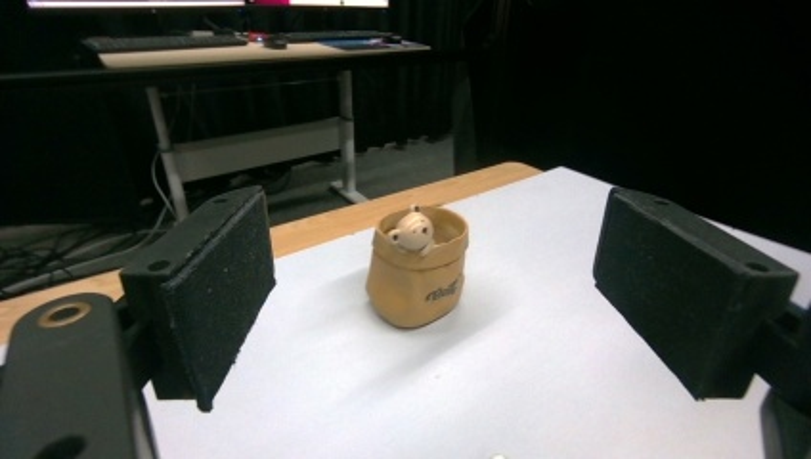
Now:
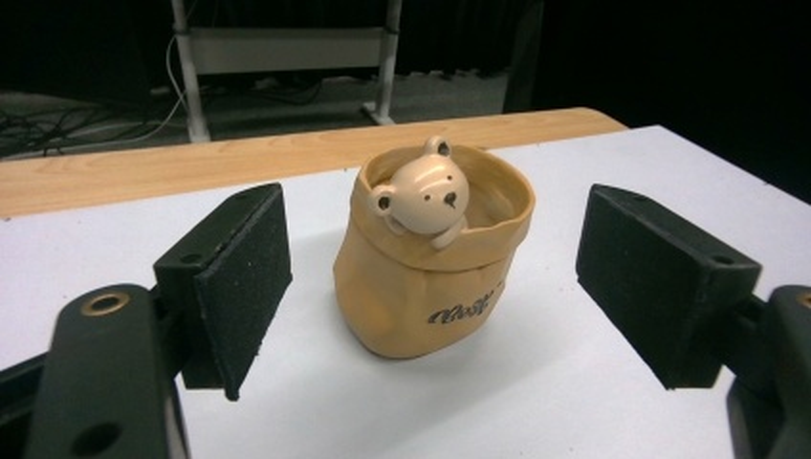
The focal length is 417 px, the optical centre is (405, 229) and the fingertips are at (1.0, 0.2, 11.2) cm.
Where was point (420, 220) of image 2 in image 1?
[412, 243]
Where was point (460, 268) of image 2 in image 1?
[436, 266]
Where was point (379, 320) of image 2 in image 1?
[399, 304]
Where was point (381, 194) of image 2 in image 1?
[393, 233]
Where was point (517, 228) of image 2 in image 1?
[461, 241]
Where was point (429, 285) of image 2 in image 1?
[422, 278]
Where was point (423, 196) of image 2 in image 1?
[412, 231]
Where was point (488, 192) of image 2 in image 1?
[444, 227]
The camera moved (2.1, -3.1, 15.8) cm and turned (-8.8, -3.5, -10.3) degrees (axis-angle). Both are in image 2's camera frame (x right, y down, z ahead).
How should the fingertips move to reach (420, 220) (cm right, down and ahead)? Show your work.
Same point in image 1: (412, 243)
Lens distortion: small
Without the rotation = (412, 243) rotated by (8.8, 3.5, 10.3) degrees = (441, 182)
Parallax in y = 182 − 220 = -38 px
Pixels from centre = 182 − 229 = -47 px
Depth = (focal length × move down − pixels from centre × move ahead) ÷ parallax = (417 × (-3.1) − (-47) × 15.8) ÷ (-38) = (-1292.7 − (-742.6)) ÷ (-38) = -550.1 ÷ (-38) = 14.5 cm
Right of the camera = (x − centre x) × depth ÷ focal length = (420 − 405) × 14.5 ÷ 417 = 0.5 cm
Down from the camera = (y − centre y) × depth ÷ focal length = (220 − 229) × 14.5 ÷ 417 = -0.3 cm
Offset = (right, down, depth) − fingertips = (0.5, -0.3, 14.5) − (1.0, 0.2, 11.2) = (-0.5, -0.5, 3.3) cm
Would the fingertips close on that exact spot? no
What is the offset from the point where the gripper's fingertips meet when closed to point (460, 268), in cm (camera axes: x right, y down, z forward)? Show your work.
Same point in image 1: (436, 266)
Lens distortion: small
Without the rotation = (436, 266) rotated by (8.8, 3.5, 10.3) degrees = (460, 209)
Parallax in y = 209 − 268 = -59 px
Pixels from centre = 209 − 229 = -20 px
Depth = (focal length × move down − pixels from centre × move ahead) ÷ parallax = (417 × (-3.1) − (-20) × 15.8) ÷ (-59) = (-1292.7 − (-316)) ÷ (-59) = -976.7 ÷ (-59) = 16.6 cm
Right of the camera = (x − centre x) × depth ÷ focal length = (460 − 405) × 16.6 ÷ 417 = 2.2 cm
Down from the camera = (y − centre y) × depth ÷ focal length = (268 − 229) × 16.6 ÷ 417 = 1.6 cm
Offset = (right, down, depth) − fingertips = (2.2, 1.6, 16.6) − (1.0, 0.2, 11.2) = (1.2, 1.4, 5.4) cm
Would the fingertips close on that exact spot? no
